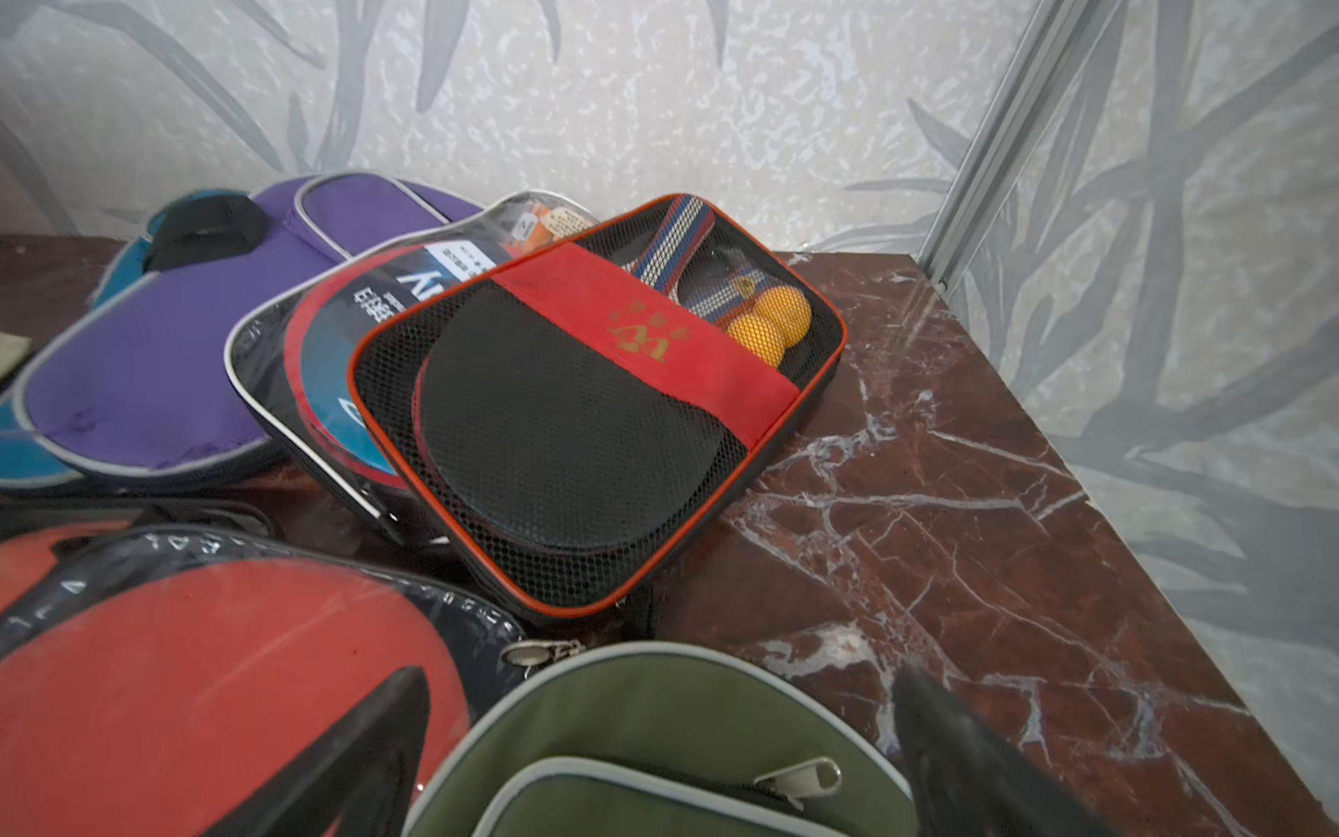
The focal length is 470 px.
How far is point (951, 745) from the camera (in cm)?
7.6
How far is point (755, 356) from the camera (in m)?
0.28
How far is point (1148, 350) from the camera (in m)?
0.30
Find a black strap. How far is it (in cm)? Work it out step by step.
Location: (211, 228)
Endpoints: (197, 197), (209, 260)
Apparent size = √((209 − 197)² + (260 − 197)²) = 64 px
True size ≈ 3.8 cm
Depth = focal length × true size / apparent size = 470 × 3.8 / 64 = 27.9 cm
